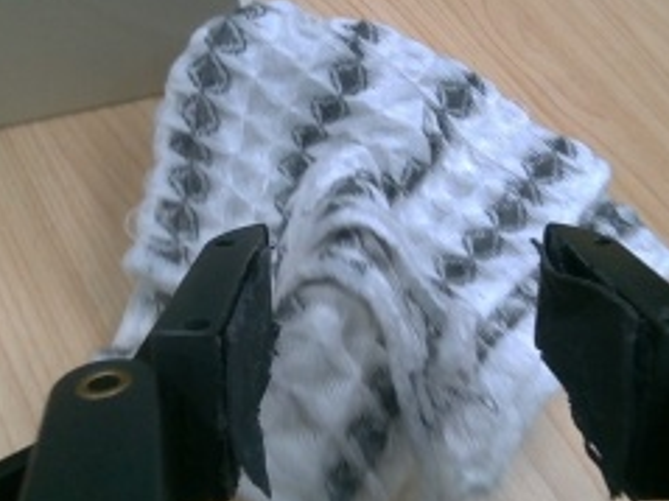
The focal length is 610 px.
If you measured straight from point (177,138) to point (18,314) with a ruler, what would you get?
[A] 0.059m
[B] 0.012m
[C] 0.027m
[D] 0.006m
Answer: A
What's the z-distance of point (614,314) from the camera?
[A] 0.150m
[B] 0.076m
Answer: B
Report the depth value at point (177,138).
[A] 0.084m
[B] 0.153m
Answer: B
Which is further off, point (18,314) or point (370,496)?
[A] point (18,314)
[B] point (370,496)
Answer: A
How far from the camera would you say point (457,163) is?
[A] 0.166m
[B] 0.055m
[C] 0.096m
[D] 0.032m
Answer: A
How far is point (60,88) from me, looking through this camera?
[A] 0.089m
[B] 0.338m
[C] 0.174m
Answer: C
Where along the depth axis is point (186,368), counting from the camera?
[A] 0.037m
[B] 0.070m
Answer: B
